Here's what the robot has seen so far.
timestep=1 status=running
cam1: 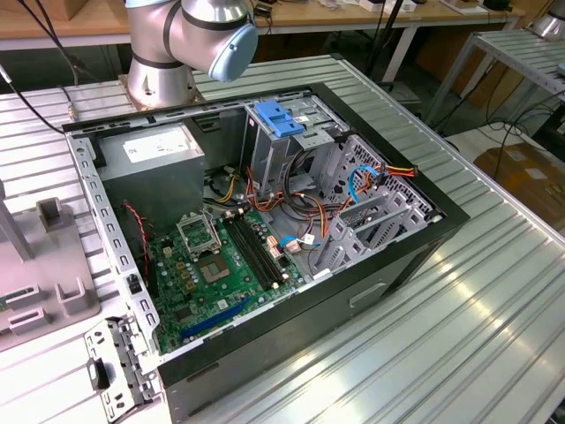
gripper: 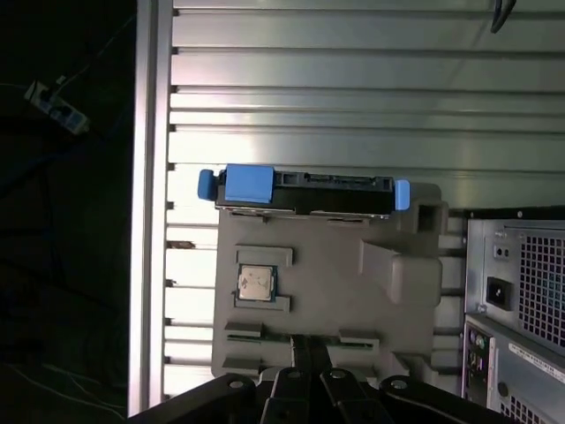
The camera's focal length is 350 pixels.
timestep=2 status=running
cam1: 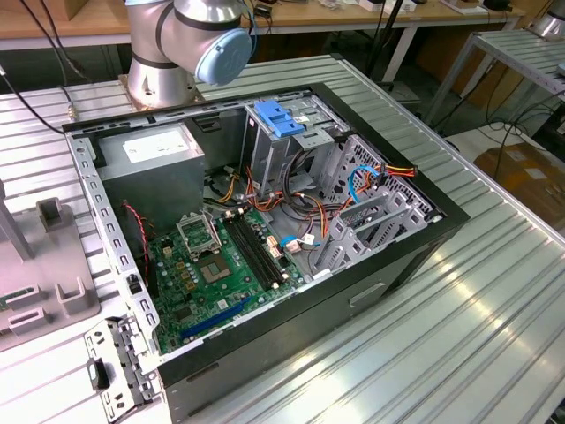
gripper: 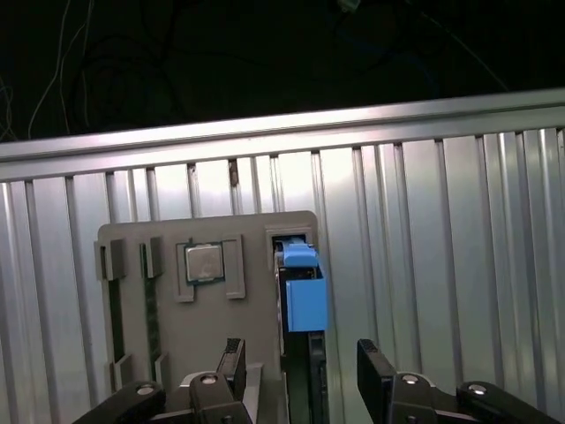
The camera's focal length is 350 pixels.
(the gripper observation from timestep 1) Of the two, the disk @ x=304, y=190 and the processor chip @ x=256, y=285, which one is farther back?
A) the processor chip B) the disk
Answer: A)
